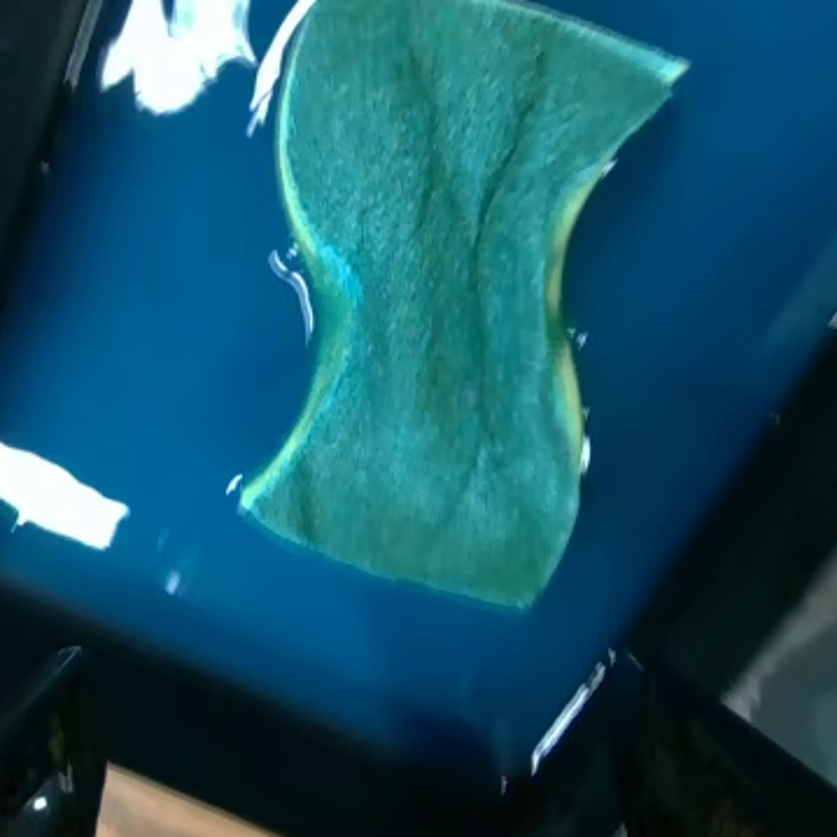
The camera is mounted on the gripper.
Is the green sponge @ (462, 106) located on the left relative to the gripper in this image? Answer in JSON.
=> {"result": false}
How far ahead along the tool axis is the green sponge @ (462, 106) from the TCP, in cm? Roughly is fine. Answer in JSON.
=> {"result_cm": 7}
